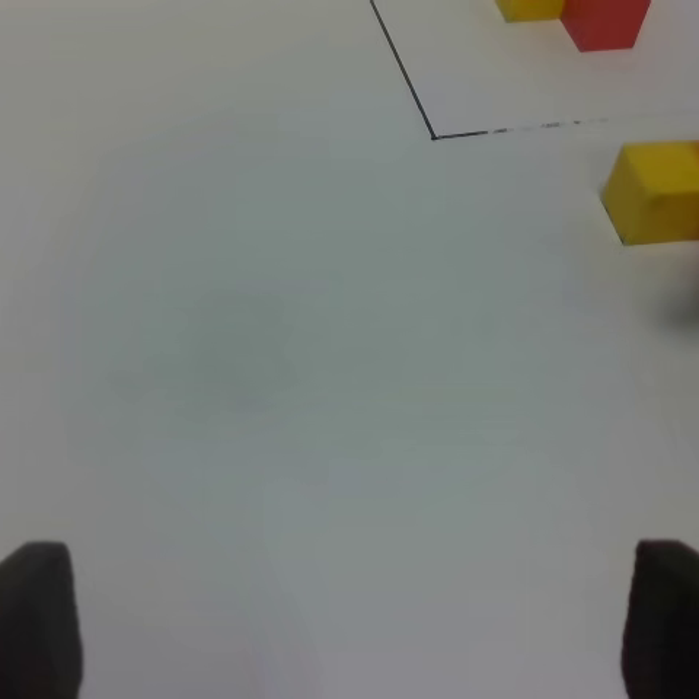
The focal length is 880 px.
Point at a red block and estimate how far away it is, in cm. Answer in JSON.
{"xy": [602, 25], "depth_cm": 57.7}
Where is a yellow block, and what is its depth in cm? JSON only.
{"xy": [660, 192], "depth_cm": 45.9}
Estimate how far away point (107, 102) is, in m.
0.539
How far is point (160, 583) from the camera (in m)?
0.365
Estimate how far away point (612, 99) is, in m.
0.557
